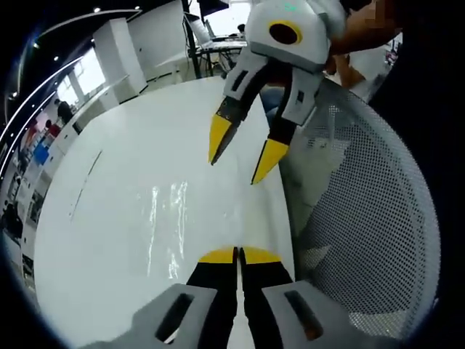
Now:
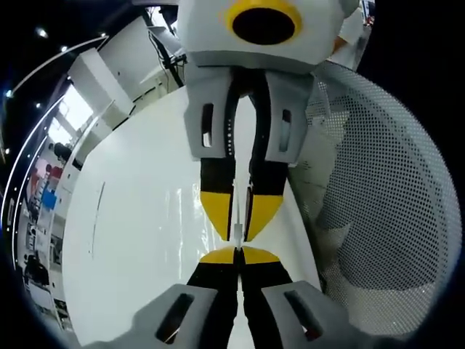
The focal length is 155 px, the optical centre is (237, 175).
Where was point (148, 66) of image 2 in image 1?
[171, 51]
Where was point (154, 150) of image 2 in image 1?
[159, 132]
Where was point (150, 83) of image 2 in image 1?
[168, 68]
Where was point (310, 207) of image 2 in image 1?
[298, 222]
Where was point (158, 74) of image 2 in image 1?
[179, 61]
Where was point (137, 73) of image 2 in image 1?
[158, 55]
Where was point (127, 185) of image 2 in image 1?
[124, 159]
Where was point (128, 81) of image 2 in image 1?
[148, 60]
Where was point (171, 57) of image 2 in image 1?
[198, 48]
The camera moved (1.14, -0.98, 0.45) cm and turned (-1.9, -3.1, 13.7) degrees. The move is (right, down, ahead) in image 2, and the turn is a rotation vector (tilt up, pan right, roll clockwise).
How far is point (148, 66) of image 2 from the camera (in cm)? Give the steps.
Same point in image 1: (171, 51)
Lens distortion: too large to triangulate
Depth by eye ≈ 287.4 cm
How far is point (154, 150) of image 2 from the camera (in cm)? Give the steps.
Same point in image 1: (159, 132)
Lens distortion: too large to triangulate
Depth by eye ≈ 40.1 cm
